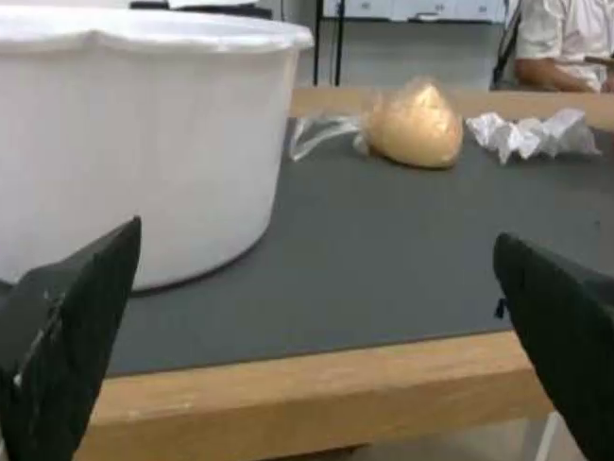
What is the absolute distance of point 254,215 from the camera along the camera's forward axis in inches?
10.19

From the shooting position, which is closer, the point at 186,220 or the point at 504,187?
the point at 186,220

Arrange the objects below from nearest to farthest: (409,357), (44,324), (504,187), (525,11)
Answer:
1. (44,324)
2. (409,357)
3. (504,187)
4. (525,11)

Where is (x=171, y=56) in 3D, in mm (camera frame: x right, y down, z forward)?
(-53, -51, 179)

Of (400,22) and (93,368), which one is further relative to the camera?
(400,22)

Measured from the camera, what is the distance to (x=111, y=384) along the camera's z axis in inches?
6.96

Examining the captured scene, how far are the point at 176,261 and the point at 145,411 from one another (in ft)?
0.22

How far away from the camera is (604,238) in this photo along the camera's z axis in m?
0.32

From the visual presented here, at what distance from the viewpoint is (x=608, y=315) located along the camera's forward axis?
89mm

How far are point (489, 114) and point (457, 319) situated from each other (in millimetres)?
335

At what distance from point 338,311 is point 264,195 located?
68 mm

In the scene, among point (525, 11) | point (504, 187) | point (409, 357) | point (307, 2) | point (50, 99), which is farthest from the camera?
point (307, 2)

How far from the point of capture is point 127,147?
0.616 feet

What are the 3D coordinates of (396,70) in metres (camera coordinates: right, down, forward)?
(0.601, -0.812, 3.170)

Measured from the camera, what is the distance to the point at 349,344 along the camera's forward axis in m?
0.21

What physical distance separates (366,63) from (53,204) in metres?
3.07

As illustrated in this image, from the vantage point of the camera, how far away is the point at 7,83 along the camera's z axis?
0.17m

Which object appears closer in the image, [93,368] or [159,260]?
[93,368]

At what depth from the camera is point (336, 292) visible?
9.64 inches

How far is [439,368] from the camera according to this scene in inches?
8.09

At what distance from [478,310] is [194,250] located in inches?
5.79

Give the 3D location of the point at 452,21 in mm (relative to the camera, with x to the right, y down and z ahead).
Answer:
(943, -1017, 3058)

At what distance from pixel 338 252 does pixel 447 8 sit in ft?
9.98
